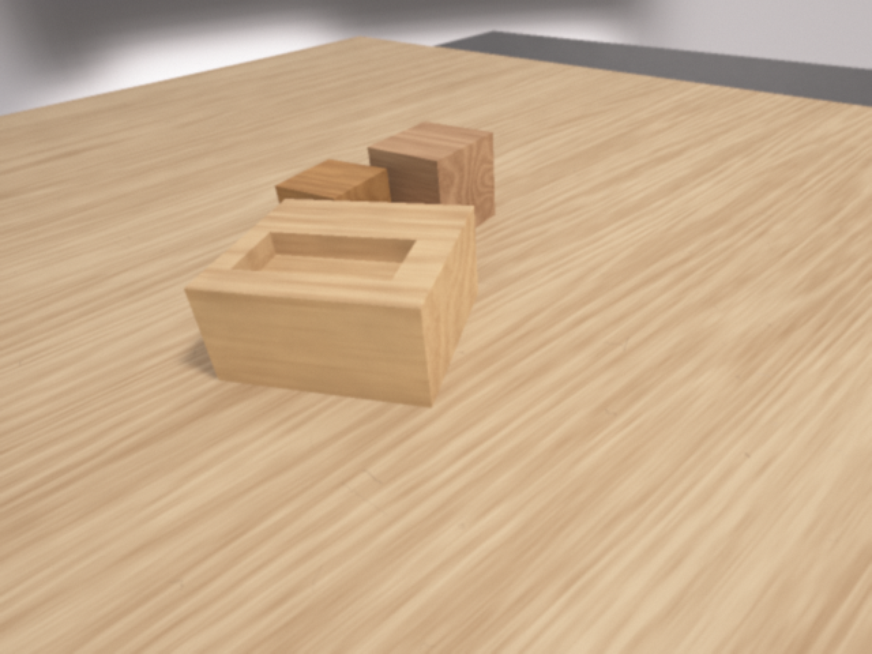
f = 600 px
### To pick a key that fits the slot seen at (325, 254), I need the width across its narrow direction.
3.4 cm

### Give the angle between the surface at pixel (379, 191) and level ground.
90 degrees

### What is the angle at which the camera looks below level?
35 degrees

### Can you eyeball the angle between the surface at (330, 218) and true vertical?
90 degrees

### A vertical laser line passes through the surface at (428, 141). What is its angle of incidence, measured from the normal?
0 degrees

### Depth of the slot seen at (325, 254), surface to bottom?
1.2 cm

